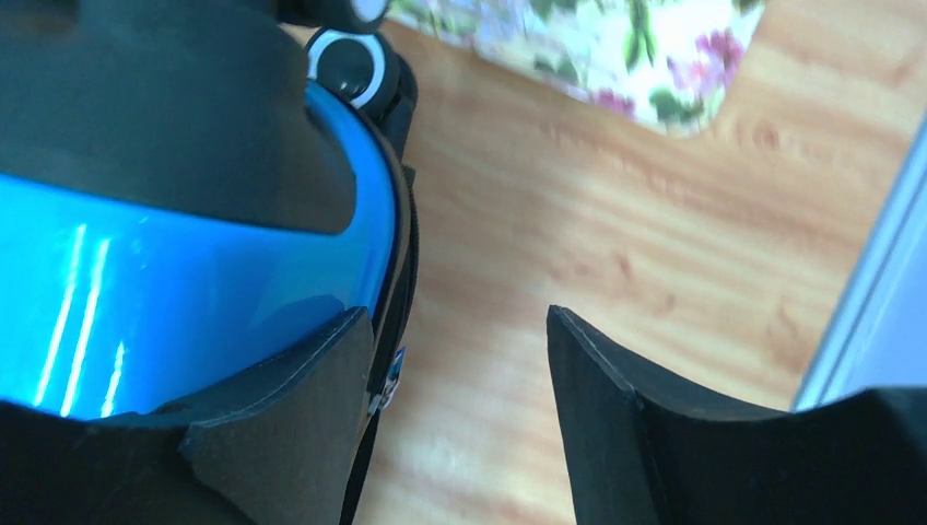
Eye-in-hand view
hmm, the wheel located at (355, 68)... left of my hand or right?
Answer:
left
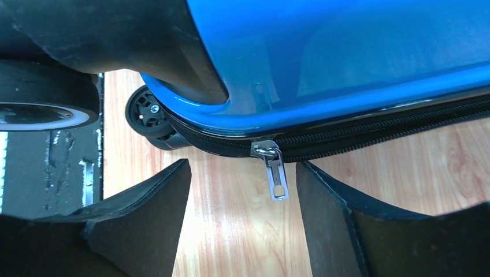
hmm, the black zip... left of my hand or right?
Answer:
right
